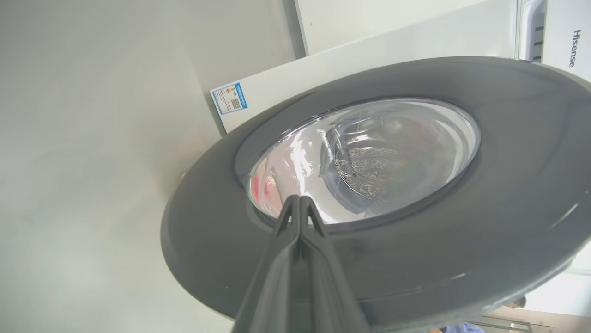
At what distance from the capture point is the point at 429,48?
1.256 ft

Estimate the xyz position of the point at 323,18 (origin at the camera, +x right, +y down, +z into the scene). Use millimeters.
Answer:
(113, -670, 932)

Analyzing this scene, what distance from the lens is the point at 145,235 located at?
17.82 inches

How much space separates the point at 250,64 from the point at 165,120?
392 mm

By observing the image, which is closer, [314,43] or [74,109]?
[74,109]

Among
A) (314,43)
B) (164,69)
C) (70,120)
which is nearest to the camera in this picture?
(70,120)

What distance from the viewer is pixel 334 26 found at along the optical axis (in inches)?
36.43

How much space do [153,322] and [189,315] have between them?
9.8 centimetres

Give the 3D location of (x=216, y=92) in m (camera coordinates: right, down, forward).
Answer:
(-0.226, -0.236, 0.625)

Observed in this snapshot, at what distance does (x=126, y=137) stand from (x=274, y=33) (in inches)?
29.52

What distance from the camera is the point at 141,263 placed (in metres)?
0.444

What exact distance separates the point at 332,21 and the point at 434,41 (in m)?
0.694

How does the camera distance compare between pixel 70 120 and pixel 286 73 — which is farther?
pixel 286 73

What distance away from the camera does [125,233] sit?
418 mm

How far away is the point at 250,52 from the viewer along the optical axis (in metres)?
0.763

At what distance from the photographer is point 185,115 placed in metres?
0.535

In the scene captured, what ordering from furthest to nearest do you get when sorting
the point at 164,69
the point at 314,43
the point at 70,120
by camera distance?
the point at 314,43
the point at 164,69
the point at 70,120

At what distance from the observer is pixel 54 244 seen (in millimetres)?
322

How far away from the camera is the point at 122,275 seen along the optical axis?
0.410 m

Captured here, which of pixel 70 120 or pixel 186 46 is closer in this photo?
pixel 70 120

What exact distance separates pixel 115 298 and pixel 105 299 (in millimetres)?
17

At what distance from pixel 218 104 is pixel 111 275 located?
18.69 inches

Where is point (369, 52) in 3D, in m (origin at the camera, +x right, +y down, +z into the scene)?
(0.139, -0.239, 0.425)
